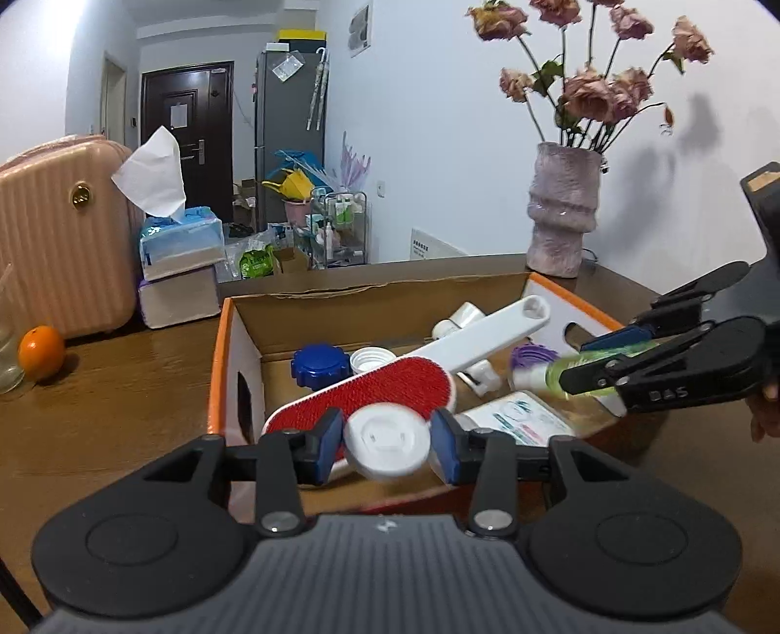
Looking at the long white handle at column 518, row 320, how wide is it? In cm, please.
2.6 centimeters

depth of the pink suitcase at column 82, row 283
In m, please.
0.303 meters

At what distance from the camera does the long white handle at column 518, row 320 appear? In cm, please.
25.9 centimeters

